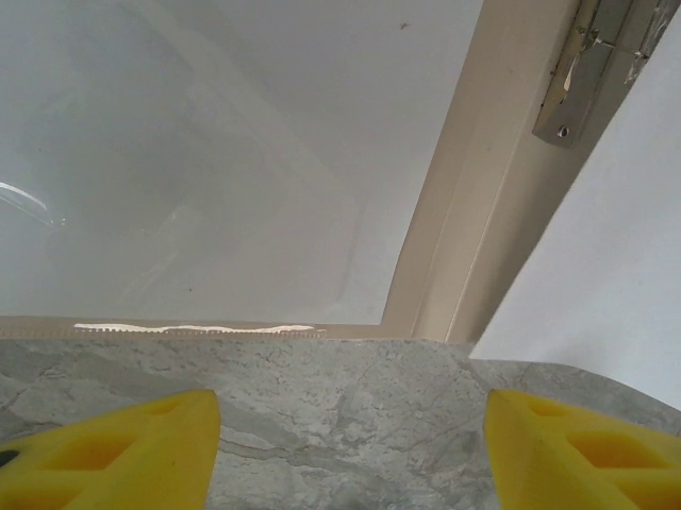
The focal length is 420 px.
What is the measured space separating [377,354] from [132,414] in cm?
13.7

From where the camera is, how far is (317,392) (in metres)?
0.20

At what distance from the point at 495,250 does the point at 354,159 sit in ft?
0.30

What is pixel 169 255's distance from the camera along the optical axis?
0.14 meters

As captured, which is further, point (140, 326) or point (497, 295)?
point (497, 295)

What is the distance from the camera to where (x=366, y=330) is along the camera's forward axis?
19.0 centimetres

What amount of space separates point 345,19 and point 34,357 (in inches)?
6.06

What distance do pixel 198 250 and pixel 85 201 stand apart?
0.04 m

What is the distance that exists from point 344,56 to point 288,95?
23 millimetres

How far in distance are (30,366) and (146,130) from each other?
89 millimetres

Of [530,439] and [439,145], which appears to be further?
[439,145]

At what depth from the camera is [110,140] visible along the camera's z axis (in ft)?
0.41

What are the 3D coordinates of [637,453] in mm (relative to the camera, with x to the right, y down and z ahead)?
(47, 31, 66)

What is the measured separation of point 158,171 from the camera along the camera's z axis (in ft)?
0.43

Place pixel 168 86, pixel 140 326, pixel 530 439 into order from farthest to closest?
1. pixel 140 326
2. pixel 168 86
3. pixel 530 439

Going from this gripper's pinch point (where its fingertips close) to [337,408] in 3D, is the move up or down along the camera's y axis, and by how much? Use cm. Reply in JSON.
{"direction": "down", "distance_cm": 4.0}

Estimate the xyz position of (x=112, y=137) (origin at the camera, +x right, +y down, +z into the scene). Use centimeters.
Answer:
(-7.0, -3.6, 12.4)

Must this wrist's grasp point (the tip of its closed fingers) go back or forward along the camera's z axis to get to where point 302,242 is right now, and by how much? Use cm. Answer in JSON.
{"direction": "forward", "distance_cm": 6.9}

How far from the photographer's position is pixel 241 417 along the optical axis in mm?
183

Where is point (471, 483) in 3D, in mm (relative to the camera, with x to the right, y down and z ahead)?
(85, 154, 279)

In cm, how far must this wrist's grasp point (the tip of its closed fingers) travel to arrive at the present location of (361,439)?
14.0

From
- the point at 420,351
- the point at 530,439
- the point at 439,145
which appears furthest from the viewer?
the point at 420,351

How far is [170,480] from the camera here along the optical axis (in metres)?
0.07

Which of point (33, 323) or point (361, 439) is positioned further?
point (361, 439)

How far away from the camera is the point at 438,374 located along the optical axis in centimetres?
22.4

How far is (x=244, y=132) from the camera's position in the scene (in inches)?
5.45

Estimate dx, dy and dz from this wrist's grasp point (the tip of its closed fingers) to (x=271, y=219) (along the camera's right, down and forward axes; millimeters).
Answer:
(-28, -48, 60)
